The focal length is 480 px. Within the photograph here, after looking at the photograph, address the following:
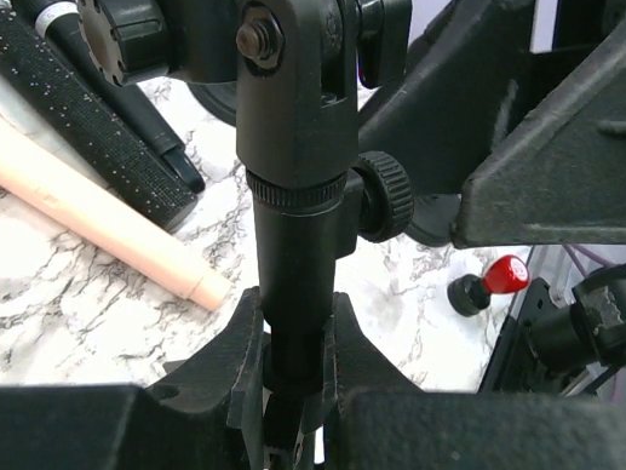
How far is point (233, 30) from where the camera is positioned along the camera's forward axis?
3.23 inches

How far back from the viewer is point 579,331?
45.6 cm

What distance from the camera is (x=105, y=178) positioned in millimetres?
338

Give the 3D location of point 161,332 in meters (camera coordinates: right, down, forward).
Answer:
(-0.102, 0.066, 0.320)

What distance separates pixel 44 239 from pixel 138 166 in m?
0.077

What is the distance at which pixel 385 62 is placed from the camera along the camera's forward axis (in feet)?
0.290

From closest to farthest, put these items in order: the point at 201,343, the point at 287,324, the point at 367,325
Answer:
the point at 287,324 < the point at 201,343 < the point at 367,325

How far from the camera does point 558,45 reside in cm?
16.4

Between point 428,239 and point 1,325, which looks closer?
point 1,325

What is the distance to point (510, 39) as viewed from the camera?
15.2cm

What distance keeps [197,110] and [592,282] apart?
0.398m

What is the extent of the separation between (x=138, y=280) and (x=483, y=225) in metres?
0.286

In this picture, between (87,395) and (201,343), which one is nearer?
(87,395)

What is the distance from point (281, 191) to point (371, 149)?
0.060 m

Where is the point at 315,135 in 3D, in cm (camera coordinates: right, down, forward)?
(0.0, -1.7, 8.3)

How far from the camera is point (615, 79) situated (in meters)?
0.089

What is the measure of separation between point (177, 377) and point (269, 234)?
33 mm

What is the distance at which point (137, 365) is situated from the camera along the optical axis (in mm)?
301

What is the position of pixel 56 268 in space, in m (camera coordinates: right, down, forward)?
(-0.164, 0.021, 0.306)

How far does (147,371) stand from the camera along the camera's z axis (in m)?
0.303

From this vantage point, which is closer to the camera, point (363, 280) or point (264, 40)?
point (264, 40)

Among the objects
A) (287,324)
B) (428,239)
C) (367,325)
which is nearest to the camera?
(287,324)

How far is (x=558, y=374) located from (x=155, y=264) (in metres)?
0.424
